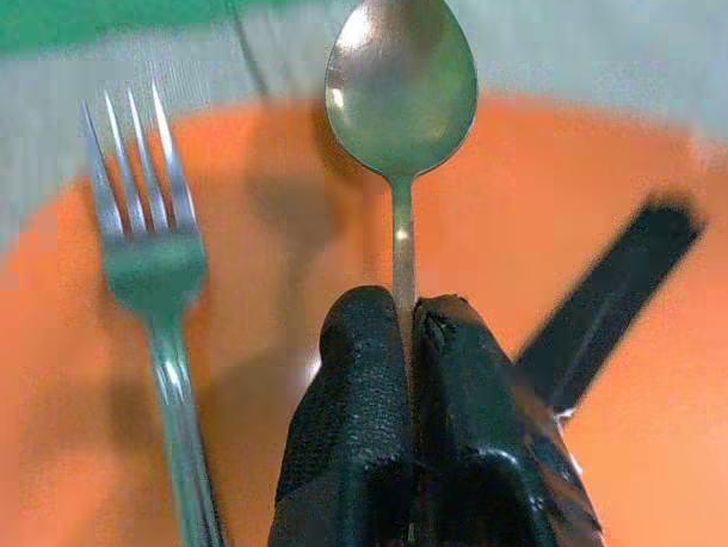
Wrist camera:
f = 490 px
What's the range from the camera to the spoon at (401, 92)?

Roughly 12.4 cm from the viewpoint.

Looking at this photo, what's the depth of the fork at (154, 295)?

Estimated at 12.2 cm.

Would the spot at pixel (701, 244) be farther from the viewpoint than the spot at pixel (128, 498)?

Yes

